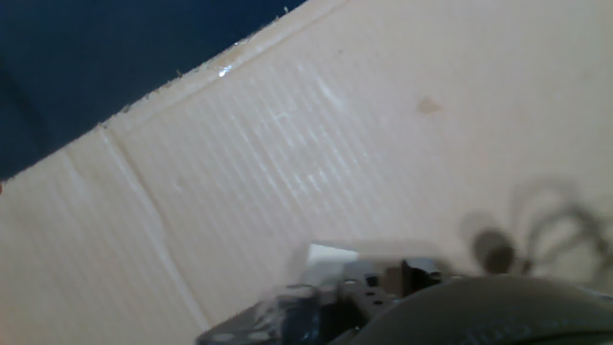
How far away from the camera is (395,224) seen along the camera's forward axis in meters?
0.29

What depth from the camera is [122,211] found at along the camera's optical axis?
286mm

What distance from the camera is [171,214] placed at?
0.29 metres

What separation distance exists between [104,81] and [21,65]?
0.185 feet

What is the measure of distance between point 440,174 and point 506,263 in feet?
0.24

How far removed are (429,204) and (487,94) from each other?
8.4 centimetres

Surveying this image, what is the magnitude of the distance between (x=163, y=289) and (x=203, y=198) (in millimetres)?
65

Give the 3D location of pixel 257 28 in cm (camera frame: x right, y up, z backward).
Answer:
(-3.8, 9.9, -29.3)

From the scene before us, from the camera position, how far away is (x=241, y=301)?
28.6 centimetres

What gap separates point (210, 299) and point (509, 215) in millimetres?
206

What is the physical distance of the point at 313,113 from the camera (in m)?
0.29

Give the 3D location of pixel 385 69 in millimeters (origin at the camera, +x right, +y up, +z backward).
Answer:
(49, 72, -294)

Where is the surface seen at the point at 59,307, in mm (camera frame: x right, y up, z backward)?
(-163, -85, -281)

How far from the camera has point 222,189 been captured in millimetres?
288

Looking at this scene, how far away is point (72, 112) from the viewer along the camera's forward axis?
0.29 m

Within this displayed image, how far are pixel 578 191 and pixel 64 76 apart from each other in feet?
1.15

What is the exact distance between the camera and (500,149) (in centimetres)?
29.3

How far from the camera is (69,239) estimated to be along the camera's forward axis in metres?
0.28
